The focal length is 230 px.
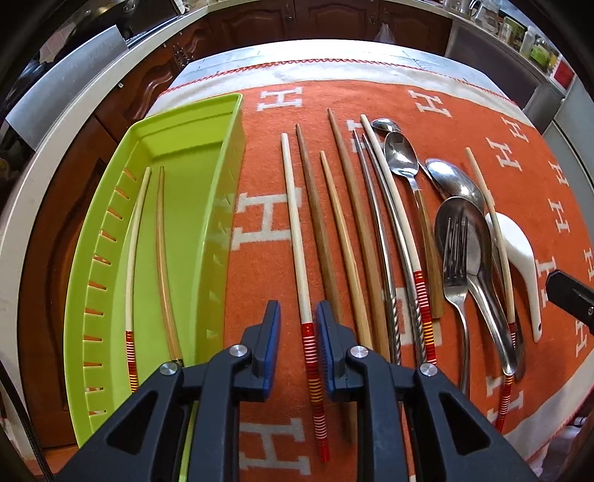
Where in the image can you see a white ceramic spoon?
(520, 252)

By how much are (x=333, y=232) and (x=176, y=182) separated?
0.453ft

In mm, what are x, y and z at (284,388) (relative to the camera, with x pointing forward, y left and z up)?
(114, 7, -78)

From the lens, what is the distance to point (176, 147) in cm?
18.1

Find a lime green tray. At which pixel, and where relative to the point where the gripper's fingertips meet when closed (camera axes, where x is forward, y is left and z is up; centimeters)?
[193, 122], offset (3.0, 8.8, 14.7)

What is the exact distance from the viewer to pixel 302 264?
0.137 m

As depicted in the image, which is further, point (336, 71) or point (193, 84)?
point (193, 84)

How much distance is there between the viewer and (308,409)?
109mm

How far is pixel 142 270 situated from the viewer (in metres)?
0.145

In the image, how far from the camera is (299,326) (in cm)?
12.7

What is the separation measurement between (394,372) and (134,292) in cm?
17.2

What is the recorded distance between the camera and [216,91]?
227 millimetres

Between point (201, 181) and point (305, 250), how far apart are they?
103 mm

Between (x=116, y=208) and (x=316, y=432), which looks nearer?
(x=316, y=432)

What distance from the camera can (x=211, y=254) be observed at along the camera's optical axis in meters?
0.113

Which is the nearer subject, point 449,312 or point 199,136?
point 449,312

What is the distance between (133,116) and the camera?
0.307 m

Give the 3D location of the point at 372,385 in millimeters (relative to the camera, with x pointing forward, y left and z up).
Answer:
(60, -24, -42)

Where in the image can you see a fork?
(455, 267)

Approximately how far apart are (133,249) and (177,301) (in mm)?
62
